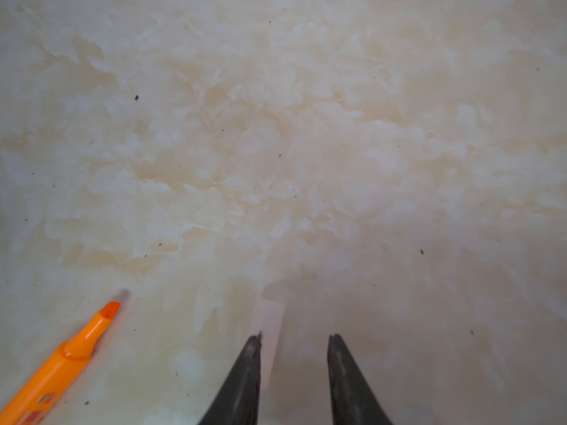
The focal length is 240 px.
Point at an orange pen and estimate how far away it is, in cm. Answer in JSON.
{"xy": [36, 397], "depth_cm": 10.3}
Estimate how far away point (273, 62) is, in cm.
16.7
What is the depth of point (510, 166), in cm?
15.0
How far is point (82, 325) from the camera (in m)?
0.122
